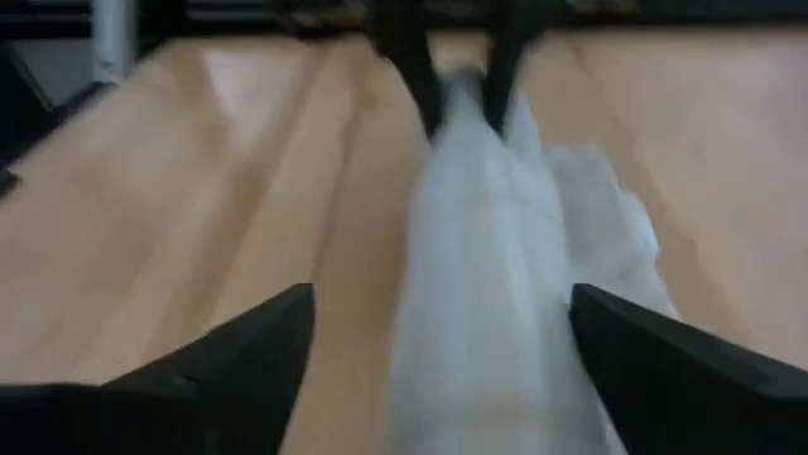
The towel seen at <493, 254> lies roughly 2 centimeters from the fingertips.
